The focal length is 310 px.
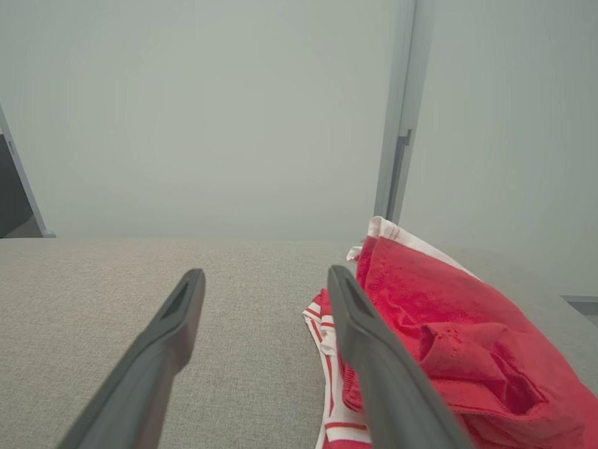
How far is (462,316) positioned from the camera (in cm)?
24.2

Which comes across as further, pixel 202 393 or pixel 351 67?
pixel 351 67

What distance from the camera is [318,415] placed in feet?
0.73

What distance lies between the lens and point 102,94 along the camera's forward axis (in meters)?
0.71

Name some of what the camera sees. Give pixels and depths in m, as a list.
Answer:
- garment [456, 337]: 0.173 m

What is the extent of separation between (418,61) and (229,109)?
0.41m

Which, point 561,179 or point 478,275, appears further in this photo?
point 561,179

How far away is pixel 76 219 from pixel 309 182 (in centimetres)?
69.4

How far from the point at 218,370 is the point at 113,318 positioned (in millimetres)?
142

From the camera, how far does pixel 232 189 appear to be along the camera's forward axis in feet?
2.62

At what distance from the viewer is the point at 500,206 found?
79.9 centimetres

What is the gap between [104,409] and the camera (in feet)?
0.17

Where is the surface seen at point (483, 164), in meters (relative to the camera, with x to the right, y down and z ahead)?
(0.417, -0.135, 0.761)

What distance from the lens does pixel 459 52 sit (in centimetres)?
67.5

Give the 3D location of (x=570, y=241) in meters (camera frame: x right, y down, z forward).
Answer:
(0.676, 0.043, 0.831)

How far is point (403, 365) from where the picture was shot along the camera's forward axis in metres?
0.07

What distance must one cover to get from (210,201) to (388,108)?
0.48 m

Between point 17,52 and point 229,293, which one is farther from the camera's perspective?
point 17,52
